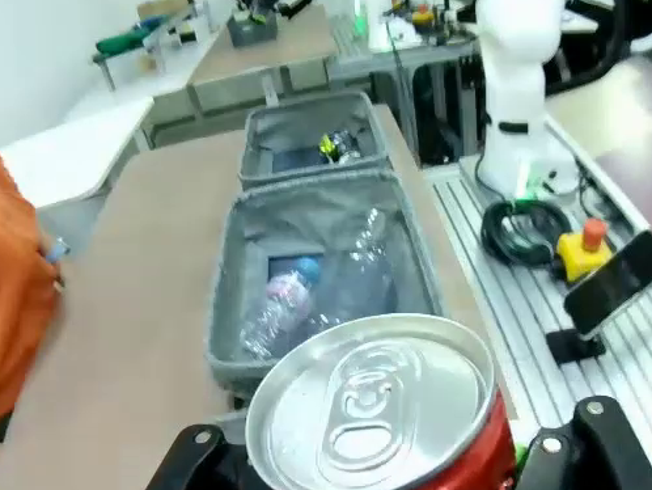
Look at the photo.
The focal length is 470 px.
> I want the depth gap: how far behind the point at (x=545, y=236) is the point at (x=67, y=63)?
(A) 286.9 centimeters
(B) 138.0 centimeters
(B)
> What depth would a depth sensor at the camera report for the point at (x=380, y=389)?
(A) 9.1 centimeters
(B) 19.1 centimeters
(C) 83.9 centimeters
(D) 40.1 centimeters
(A)
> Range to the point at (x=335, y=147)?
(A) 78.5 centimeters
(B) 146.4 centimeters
(A)
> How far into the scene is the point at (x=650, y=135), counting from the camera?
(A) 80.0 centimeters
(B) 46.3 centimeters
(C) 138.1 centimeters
(A)
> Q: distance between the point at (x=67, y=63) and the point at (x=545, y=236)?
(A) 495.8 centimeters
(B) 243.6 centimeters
(B)
